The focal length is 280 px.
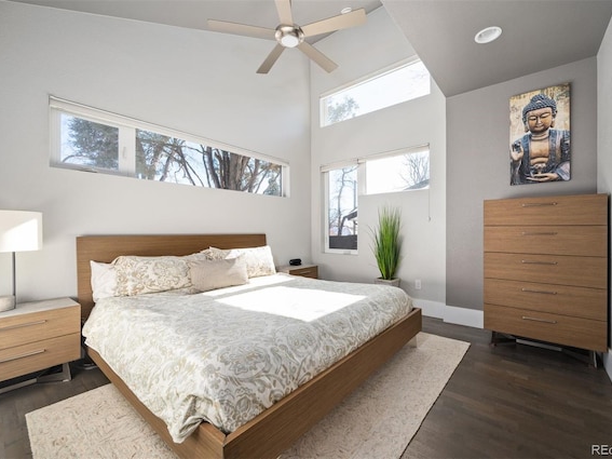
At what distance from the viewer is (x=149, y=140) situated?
302cm

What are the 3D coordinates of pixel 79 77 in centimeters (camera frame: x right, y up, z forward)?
(-201, 135, 254)

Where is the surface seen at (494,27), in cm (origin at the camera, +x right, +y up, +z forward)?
(145, 155, 207)

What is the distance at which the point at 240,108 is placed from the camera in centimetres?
377

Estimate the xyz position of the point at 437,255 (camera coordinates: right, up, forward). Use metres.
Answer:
(1.64, -0.32, 3.38)

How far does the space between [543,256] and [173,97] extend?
13.0ft

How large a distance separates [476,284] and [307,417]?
255cm

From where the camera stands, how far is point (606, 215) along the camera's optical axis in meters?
1.99

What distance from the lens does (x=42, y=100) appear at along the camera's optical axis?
7.76 feet

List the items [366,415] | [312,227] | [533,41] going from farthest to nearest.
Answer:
1. [312,227]
2. [533,41]
3. [366,415]

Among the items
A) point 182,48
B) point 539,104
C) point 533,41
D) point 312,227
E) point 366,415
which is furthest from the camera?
point 312,227

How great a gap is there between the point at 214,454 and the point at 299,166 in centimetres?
402

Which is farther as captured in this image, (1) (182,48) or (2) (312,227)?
(2) (312,227)

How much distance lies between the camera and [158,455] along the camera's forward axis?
140 centimetres

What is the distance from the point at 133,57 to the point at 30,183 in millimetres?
1535

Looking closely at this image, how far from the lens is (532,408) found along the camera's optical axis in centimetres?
162

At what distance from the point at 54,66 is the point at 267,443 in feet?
10.6

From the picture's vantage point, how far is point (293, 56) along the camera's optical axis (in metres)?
4.50

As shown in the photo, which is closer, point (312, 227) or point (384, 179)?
point (384, 179)

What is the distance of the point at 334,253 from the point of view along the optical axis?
14.8 ft

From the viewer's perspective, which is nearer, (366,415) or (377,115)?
(366,415)

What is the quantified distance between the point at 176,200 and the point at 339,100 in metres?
3.03

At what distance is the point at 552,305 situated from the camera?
2.22 meters
